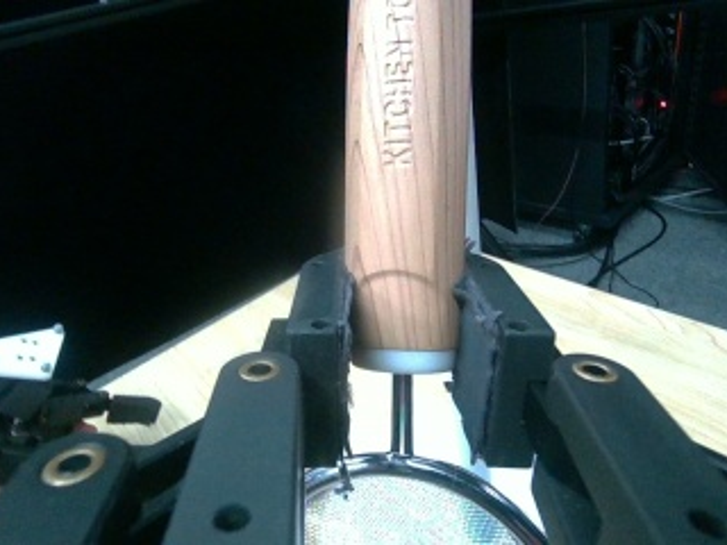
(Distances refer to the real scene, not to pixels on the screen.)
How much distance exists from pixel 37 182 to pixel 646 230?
5.661ft

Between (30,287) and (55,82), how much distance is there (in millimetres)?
422

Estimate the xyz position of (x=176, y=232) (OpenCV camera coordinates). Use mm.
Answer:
(-450, -95, 1170)

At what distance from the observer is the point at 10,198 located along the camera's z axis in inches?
37.57

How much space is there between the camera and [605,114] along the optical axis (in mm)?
1439

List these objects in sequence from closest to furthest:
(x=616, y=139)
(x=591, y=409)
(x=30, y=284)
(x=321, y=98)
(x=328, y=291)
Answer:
(x=591, y=409) → (x=328, y=291) → (x=30, y=284) → (x=321, y=98) → (x=616, y=139)

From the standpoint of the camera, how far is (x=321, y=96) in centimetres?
132.6

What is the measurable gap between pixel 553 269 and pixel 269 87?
39.22 inches

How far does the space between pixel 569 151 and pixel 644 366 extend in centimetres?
129.7

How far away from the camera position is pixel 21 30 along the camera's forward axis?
89.4 centimetres

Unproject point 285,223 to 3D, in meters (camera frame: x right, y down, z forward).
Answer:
(-0.215, -0.134, 1.348)

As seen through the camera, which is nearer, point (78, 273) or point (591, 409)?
point (591, 409)

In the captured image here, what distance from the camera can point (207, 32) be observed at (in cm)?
110.6

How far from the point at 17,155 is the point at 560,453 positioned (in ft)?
3.784

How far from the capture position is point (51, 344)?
0.344 m

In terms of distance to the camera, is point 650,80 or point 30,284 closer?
point 30,284

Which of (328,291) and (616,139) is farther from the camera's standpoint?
(616,139)

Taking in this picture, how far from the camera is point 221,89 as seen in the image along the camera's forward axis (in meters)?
1.158

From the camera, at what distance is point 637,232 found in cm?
163.6

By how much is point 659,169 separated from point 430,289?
201.4 centimetres

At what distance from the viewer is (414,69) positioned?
0.091 meters

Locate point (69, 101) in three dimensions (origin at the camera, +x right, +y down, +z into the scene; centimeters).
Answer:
(-59.5, -34.7, 97.4)

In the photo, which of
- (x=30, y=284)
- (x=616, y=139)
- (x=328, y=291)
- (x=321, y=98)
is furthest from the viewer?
(x=616, y=139)
